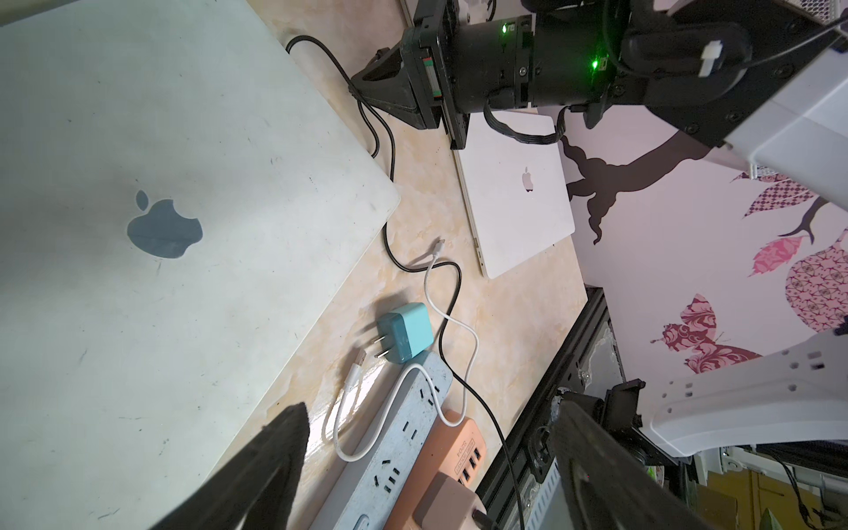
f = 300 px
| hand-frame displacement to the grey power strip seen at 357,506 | 5.0cm left, 16.6cm down, 5.6cm forward |
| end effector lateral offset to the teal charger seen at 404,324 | 1.9cm left |
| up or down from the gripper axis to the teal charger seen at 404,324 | down |
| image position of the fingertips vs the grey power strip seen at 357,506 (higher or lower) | higher |
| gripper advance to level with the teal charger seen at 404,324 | 15.2cm |
